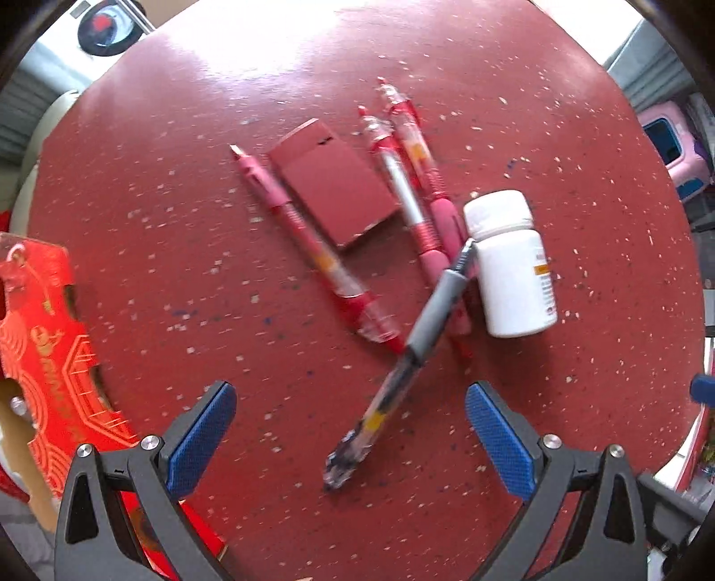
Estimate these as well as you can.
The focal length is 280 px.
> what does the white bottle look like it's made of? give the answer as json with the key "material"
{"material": "plastic"}
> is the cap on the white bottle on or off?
on, it's shut
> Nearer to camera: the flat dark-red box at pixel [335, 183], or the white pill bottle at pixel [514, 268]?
The white pill bottle is in front.
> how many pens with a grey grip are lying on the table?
there is one pen with a grey grip.
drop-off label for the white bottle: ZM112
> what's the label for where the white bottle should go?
the white bottle should go to ZM112.
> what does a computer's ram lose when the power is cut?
the data stored in it
